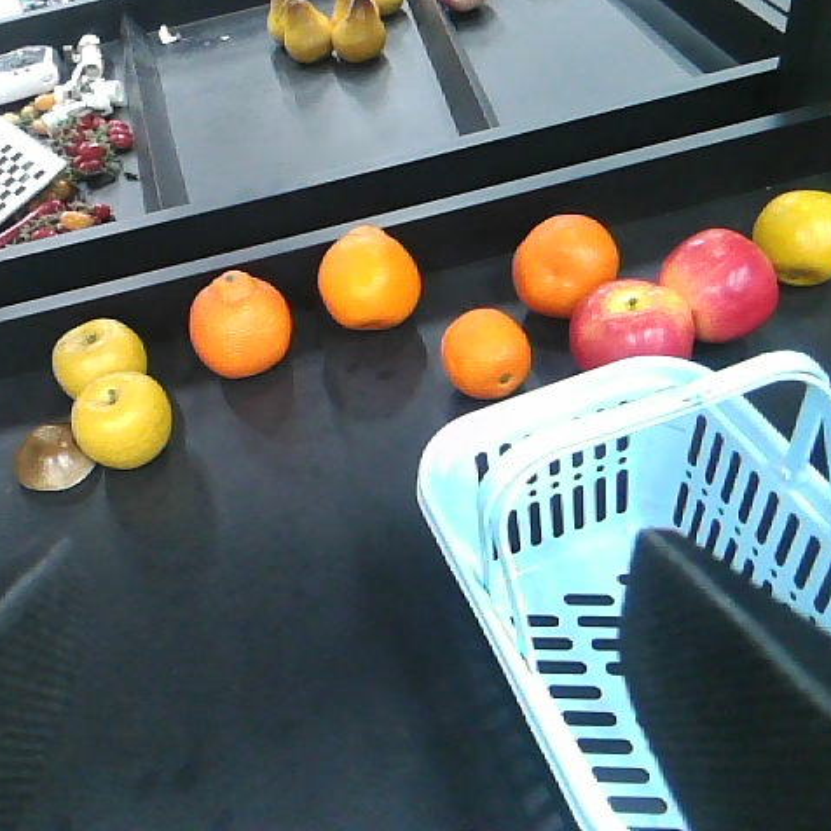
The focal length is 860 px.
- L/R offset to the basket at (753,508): right by 23.2 cm
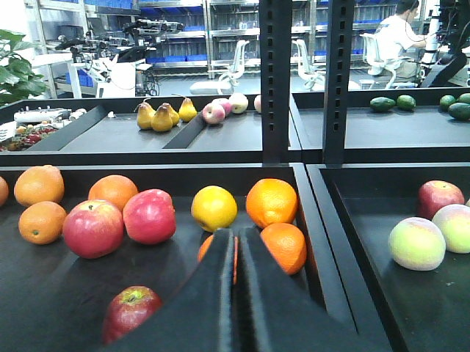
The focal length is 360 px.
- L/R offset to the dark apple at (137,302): left by 10.4 cm
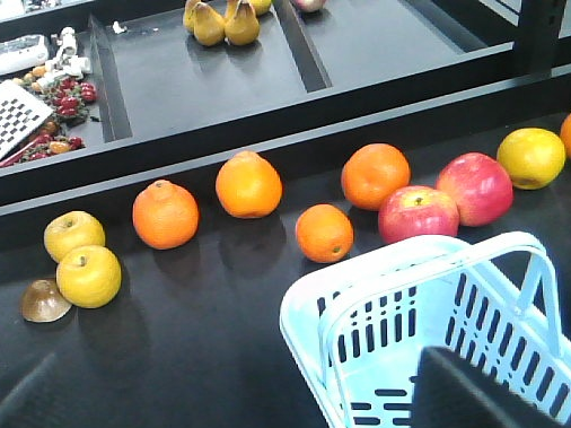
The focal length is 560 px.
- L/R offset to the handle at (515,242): right by 19.3 cm
